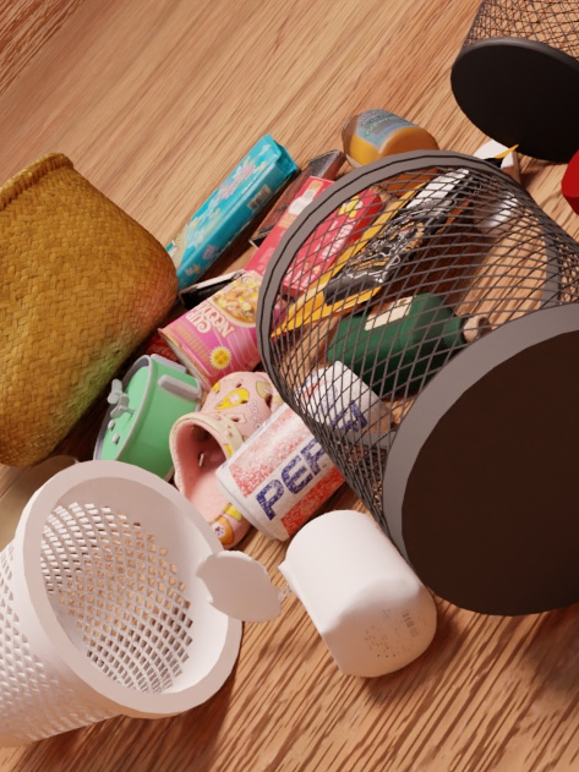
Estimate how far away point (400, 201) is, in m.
0.98
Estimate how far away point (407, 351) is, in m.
0.86
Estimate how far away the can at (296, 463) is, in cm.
88.4
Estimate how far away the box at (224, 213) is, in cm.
130.9
